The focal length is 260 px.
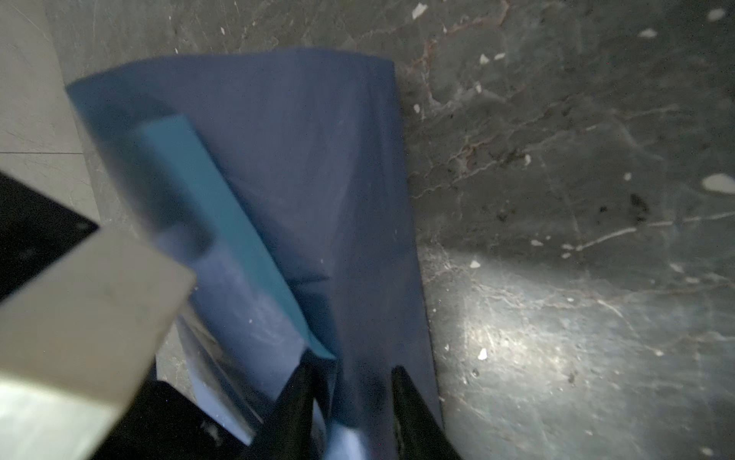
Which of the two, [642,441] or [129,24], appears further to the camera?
[129,24]

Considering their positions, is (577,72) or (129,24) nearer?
(577,72)

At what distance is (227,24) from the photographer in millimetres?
186

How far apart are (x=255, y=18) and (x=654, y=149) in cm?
21.6

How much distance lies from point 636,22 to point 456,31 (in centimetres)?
5.8

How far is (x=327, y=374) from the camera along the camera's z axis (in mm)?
81

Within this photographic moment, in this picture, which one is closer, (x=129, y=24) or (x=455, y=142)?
(x=455, y=142)

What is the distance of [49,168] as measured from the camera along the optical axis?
0.477m

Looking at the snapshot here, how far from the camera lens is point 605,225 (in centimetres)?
9.8

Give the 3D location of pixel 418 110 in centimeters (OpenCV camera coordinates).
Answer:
(3.1, -5.5, 12.6)

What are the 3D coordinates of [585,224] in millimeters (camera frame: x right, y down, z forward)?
(91, -2, 101)

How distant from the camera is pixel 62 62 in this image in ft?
1.380

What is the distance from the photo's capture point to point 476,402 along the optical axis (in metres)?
0.141

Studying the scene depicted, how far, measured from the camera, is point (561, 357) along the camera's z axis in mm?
115

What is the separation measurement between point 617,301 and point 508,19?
0.112 m

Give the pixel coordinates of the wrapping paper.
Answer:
[302, 167]

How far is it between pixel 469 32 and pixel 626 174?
0.259 feet

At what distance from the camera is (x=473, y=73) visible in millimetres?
111
